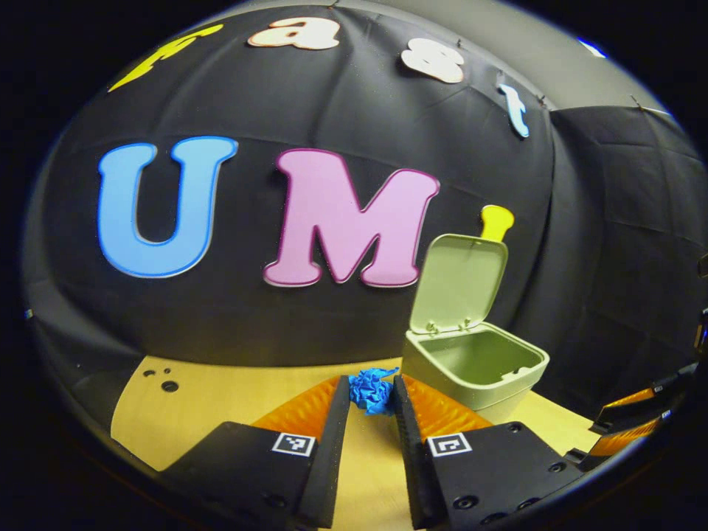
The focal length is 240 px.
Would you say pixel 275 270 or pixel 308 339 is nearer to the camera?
pixel 275 270

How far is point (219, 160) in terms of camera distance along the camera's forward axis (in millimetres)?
319

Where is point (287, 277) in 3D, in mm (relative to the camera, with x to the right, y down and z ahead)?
(-127, 26, 440)

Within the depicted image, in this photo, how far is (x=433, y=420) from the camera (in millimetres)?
74

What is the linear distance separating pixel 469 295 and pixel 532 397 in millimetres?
407

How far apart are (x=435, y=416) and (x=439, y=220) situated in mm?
510

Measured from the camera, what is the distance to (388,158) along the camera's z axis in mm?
430

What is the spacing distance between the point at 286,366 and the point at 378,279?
0.359 metres

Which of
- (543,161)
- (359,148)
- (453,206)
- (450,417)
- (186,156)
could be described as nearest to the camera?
(450,417)

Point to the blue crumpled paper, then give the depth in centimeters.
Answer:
(371, 389), 12.2 centimeters

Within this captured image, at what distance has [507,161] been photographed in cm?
56.3

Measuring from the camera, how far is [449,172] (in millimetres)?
494

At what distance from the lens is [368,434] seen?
37.3cm

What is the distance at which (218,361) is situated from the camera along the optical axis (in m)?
0.481

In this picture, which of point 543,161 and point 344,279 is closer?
point 344,279

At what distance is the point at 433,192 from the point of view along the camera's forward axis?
1.613 feet

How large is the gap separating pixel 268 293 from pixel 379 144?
1.324 feet

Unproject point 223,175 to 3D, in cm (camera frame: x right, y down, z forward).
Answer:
(-22.5, -17.4, 33.4)
